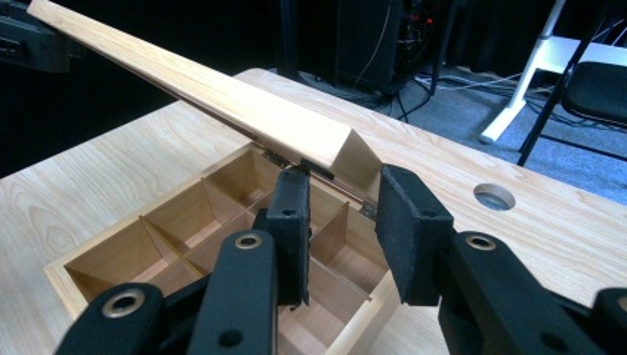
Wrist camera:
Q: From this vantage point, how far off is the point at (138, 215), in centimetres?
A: 30.1
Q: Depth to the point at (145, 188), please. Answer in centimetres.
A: 43.6
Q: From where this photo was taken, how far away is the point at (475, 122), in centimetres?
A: 164.9
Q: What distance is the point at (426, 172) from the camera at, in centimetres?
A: 45.2
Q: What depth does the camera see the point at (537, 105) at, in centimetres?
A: 173.0
